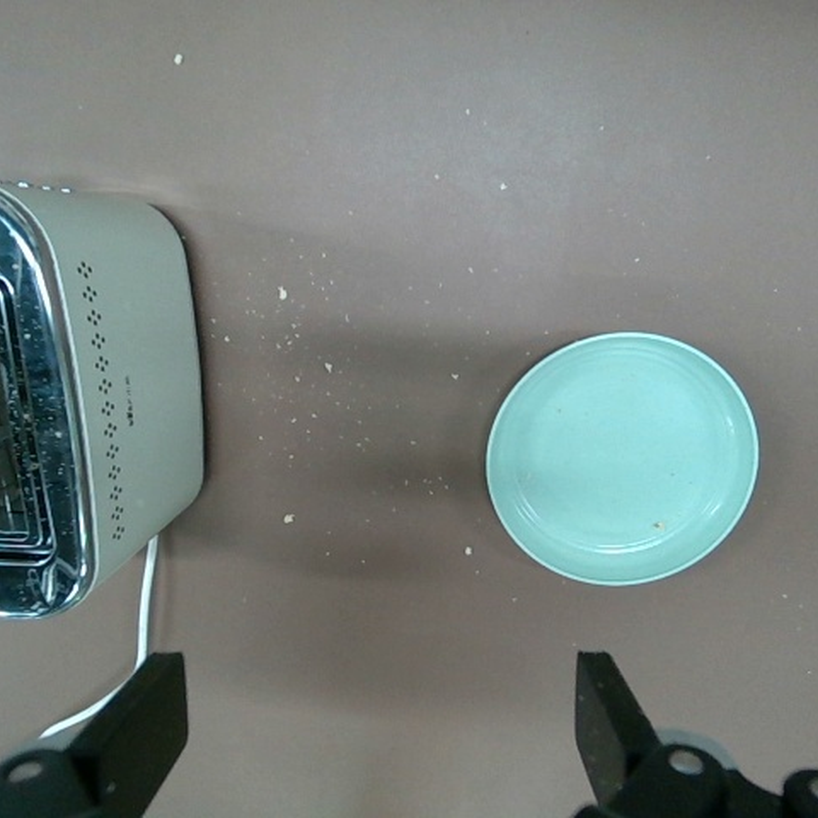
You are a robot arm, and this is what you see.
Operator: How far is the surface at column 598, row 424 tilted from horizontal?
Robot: 1°
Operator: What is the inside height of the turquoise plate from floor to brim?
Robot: 13 mm
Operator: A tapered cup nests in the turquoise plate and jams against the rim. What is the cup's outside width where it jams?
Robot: 187 mm
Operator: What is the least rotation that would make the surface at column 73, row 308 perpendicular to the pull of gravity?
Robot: 86°
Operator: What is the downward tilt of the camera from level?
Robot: 74°
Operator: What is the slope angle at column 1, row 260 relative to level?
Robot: 2°
